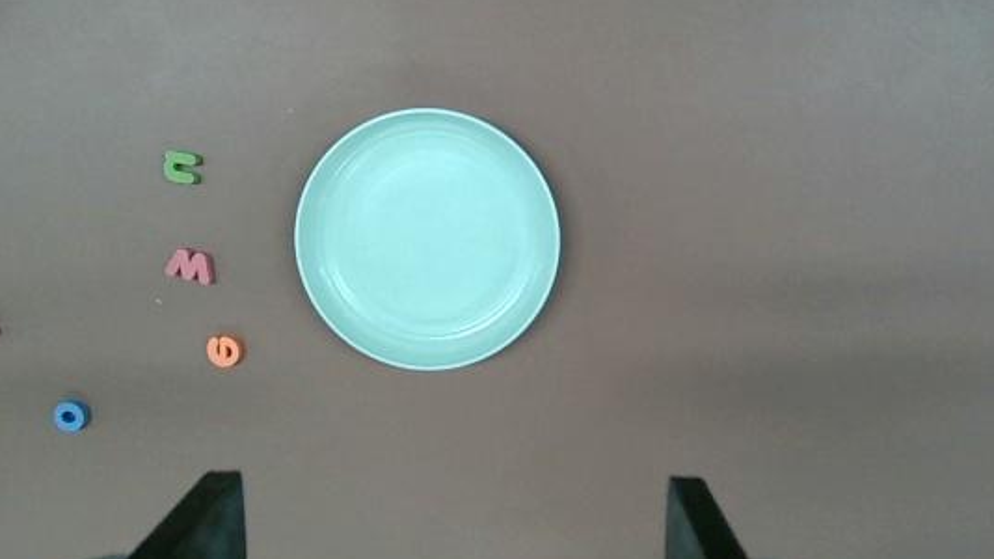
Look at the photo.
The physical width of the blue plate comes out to 19.7 cm.
